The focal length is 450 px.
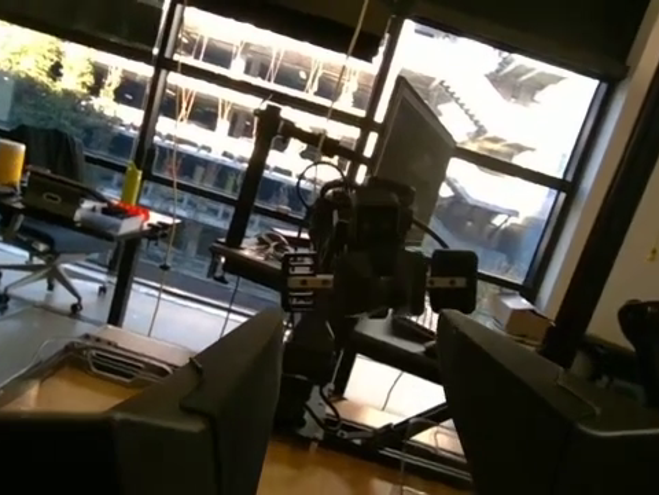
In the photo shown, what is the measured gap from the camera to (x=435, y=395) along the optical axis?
3.451ft

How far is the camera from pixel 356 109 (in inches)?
136.15

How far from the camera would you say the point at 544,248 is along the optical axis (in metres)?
3.665

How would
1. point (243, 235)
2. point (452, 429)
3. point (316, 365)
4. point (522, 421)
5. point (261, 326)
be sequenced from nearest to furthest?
point (522, 421) → point (261, 326) → point (316, 365) → point (452, 429) → point (243, 235)

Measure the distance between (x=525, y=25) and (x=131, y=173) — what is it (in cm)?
290.1

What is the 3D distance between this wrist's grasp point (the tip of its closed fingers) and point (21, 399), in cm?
67.6

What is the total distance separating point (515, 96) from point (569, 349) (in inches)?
129.95

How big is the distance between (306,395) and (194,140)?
3132 mm

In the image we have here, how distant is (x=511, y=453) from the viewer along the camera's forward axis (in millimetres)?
72

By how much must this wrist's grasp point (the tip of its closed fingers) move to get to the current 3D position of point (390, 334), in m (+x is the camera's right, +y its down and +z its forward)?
(0.150, 0.207, 1.048)

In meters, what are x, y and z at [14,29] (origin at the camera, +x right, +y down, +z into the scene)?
(-2.407, -1.661, 3.318)

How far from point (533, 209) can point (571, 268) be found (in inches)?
23.28

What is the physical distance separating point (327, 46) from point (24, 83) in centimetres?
237.0

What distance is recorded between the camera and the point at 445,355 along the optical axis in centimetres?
9.8

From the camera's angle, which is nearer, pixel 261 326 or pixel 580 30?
pixel 261 326

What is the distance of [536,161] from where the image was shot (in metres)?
3.574

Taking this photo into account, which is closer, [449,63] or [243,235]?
[243,235]

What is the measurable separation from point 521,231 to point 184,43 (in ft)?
10.079

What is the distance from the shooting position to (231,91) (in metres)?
3.414

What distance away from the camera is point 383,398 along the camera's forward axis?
0.989 metres

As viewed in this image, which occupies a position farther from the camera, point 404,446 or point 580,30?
point 580,30

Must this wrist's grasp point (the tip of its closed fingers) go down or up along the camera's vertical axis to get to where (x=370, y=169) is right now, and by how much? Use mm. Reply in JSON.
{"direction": "up", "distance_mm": 193}

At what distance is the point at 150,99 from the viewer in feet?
11.090

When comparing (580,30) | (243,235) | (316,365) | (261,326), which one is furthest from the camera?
(580,30)

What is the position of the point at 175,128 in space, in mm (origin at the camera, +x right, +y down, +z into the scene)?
(-1212, -930, 3451)

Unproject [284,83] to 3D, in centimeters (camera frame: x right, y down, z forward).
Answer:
(-34.6, -126.3, 341.7)

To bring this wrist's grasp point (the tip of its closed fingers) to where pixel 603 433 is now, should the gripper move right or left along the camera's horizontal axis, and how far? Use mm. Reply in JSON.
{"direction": "right", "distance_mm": 25}
